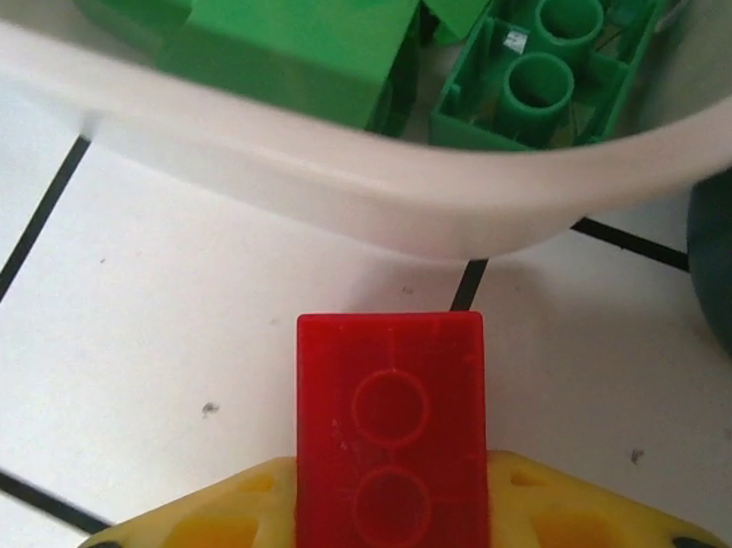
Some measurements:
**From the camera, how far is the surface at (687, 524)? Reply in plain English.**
The depth is 6.2 cm.

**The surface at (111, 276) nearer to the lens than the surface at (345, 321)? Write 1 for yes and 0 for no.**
0

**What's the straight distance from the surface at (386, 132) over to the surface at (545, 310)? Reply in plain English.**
Around 5.1 cm, point to point.

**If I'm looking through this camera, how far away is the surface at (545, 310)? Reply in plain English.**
About 11.2 cm from the camera.

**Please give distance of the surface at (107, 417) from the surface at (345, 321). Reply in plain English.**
Somewhere around 6.5 cm.

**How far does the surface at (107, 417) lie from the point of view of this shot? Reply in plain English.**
Roughly 11.4 cm from the viewpoint.

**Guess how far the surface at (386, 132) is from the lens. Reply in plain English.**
The camera is 11.5 cm from the surface at (386, 132).

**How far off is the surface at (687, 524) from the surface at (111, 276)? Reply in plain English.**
Roughly 11.8 cm.

